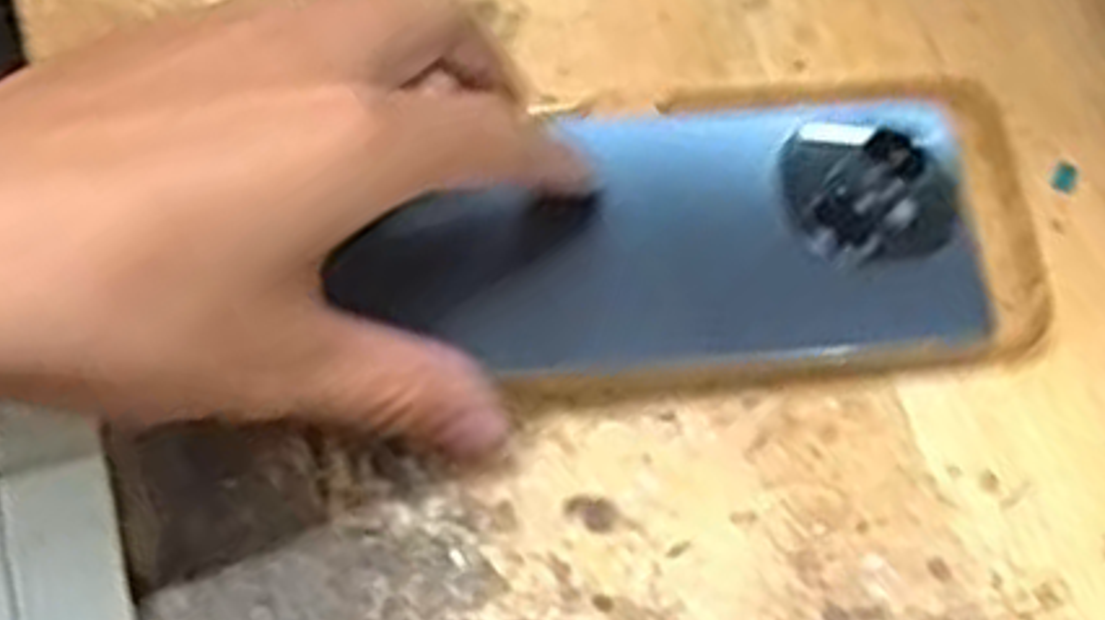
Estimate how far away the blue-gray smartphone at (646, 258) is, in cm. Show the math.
Opposite edges: (324, 281), (1028, 212)
Actual size parallel to the image plane ≈ 17.6 cm
Size in the image = √((1028 − 324)² + (281 − 212)²) = 707 px
Focal length ≈ 1700 px
Depth = focal length × actual size ÷ size in the image = 1700 × 17.6 ÷ 707 = 42.3 cm
